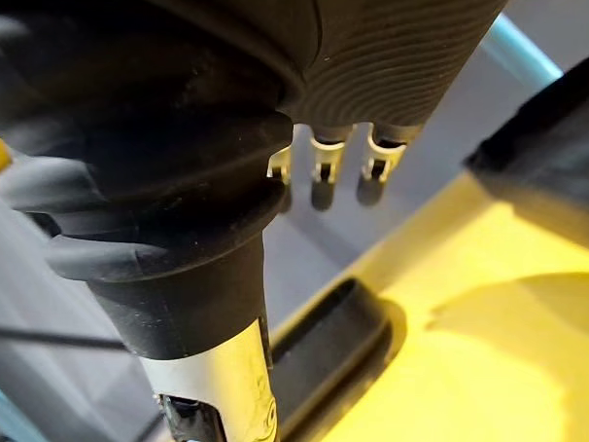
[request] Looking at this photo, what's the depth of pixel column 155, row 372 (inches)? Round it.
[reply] 3 inches or so.
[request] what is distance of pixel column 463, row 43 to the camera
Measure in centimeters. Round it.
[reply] Approximately 7 centimeters.
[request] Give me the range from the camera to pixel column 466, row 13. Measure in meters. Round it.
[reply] Somewhere near 0.06 meters.
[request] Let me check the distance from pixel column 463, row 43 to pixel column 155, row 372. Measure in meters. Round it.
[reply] roughly 0.11 meters
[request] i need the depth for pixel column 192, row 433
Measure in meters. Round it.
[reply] Depth: 0.08 meters.
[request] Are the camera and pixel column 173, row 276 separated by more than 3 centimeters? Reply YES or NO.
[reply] YES
